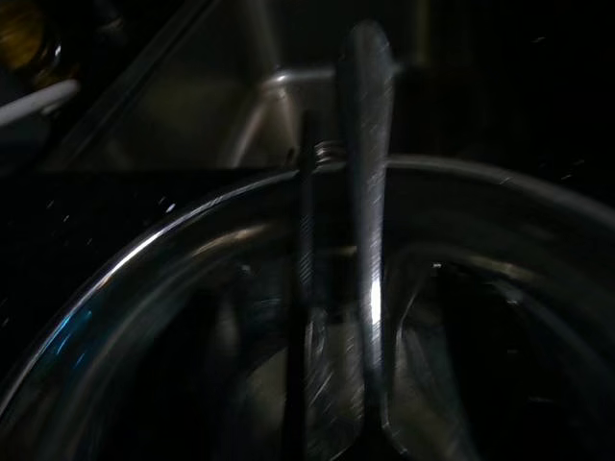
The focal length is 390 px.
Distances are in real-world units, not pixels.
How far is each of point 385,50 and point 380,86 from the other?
11 millimetres

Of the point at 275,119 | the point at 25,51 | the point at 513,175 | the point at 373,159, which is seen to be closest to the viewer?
the point at 373,159

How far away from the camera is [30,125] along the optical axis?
0.321 m

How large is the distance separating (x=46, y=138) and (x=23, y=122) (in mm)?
36

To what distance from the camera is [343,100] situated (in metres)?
0.084

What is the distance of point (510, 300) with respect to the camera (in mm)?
108

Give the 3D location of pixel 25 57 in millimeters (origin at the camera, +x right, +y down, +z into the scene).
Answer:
(-293, -181, 403)

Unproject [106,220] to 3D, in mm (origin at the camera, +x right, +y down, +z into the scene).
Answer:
(-139, -7, 267)

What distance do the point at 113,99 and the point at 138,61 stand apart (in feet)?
0.234

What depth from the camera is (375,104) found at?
79 mm

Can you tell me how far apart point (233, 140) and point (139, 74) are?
180 mm

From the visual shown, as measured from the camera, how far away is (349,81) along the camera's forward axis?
85 mm

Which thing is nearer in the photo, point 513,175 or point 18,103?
point 513,175

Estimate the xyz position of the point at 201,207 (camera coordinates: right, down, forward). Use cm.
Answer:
(-3.5, -0.8, 12.7)

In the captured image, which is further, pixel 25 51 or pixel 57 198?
pixel 25 51

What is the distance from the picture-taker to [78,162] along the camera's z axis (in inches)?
14.36

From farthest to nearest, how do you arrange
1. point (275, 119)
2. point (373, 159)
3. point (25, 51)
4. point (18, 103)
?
point (275, 119)
point (25, 51)
point (18, 103)
point (373, 159)

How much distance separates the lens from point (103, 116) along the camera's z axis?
40.7 centimetres

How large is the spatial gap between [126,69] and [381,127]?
46.8 cm

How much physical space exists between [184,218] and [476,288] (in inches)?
3.49

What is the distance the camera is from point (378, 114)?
77 millimetres

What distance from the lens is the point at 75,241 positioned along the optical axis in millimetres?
260
